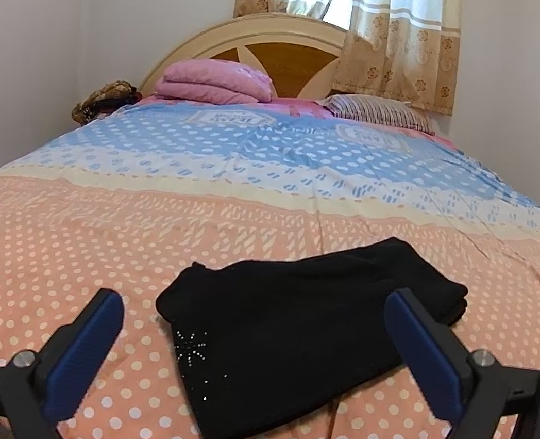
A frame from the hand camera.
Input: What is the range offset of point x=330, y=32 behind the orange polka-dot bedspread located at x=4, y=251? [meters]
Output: 1.195 metres
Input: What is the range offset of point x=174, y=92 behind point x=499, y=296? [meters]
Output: 0.982 metres
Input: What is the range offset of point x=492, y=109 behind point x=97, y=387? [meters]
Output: 1.375 metres
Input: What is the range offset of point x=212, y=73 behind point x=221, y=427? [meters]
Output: 1.128 metres
